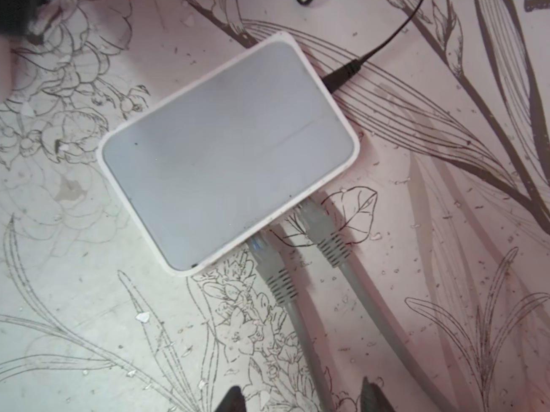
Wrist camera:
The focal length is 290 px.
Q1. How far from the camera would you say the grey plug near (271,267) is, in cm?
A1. 13.7 centimetres

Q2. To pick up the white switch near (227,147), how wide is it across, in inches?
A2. 2.7 inches

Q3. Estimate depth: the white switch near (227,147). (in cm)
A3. 12.8 centimetres

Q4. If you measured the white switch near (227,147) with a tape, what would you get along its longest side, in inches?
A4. 4.1 inches

